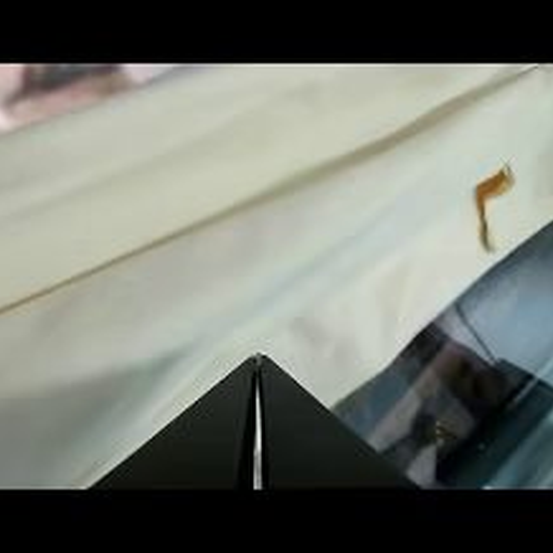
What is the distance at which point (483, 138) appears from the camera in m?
0.392

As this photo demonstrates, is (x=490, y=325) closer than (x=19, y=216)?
No

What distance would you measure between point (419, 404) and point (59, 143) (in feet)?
1.121

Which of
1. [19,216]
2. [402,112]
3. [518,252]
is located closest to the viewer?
[19,216]

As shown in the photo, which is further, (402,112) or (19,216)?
(402,112)

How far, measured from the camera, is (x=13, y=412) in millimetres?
231

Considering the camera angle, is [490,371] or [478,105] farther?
[490,371]

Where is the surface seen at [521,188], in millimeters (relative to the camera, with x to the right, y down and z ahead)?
(178, -64, 452)

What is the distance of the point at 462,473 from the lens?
1.705 ft

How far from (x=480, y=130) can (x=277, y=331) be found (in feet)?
0.613

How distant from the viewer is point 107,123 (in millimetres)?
217

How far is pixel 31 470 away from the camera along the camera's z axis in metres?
0.245

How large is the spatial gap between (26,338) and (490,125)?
30.8 centimetres

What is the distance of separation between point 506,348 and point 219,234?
14.08 inches

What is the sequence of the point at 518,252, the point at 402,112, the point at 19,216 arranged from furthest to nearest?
1. the point at 518,252
2. the point at 402,112
3. the point at 19,216

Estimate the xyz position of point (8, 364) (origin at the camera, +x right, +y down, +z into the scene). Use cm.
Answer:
(-9.9, 3.3, 22.3)

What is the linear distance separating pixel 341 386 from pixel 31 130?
0.245 m

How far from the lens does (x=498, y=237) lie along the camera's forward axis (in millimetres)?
453

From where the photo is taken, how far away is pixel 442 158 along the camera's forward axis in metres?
0.368

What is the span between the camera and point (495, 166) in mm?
415

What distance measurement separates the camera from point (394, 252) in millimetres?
368

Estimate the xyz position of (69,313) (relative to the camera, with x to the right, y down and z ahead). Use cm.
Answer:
(-8.0, 1.4, 23.2)

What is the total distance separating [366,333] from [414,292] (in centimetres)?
4.8
